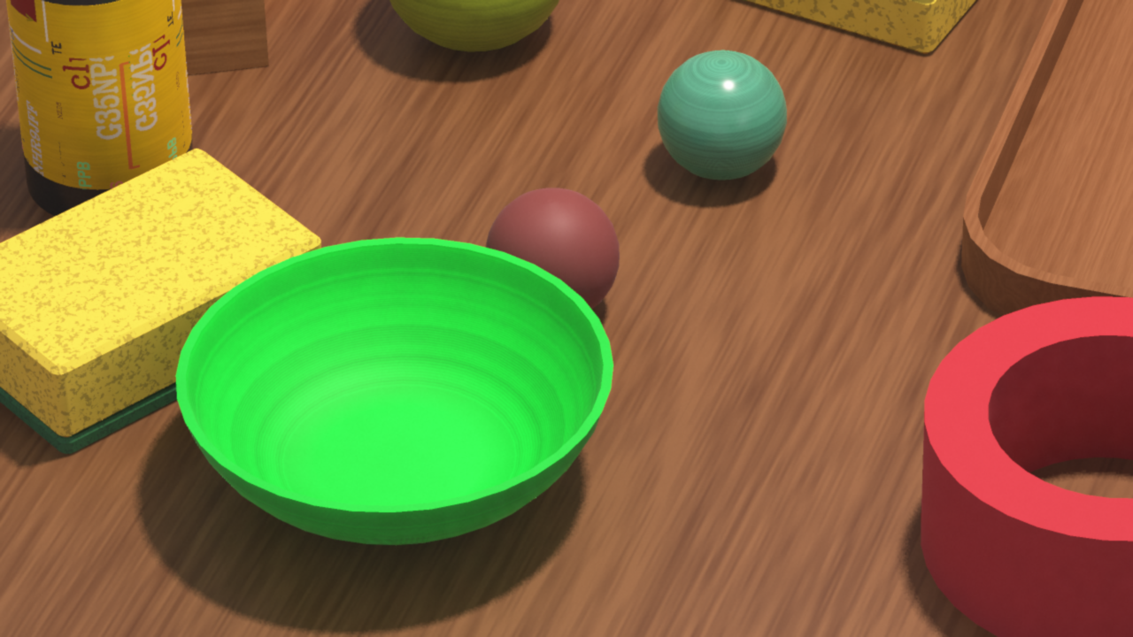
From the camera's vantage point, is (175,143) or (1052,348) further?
(175,143)

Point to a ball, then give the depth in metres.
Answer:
(561, 239), 1.552 metres

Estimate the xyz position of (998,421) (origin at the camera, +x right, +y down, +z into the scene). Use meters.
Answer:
(0.130, 0.031, 1.487)

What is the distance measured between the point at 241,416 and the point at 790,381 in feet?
0.569

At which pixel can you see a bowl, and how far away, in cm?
(395, 387), 154.9 cm

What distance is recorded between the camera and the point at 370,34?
67.26 inches

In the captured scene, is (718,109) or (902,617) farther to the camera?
(718,109)

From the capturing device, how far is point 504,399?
1538 millimetres

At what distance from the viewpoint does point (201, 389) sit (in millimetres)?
1510

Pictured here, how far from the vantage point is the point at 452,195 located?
1.635 m

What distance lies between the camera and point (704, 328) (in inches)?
62.05

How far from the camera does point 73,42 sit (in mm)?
1580

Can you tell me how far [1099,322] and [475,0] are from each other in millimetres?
275

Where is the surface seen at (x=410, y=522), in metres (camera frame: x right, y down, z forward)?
(-0.046, 0.060, 1.454)

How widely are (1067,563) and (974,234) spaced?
18.0 centimetres

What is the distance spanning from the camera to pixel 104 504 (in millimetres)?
1514

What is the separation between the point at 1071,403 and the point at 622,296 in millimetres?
162

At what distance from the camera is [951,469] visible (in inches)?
56.86

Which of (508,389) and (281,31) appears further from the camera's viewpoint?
(281,31)
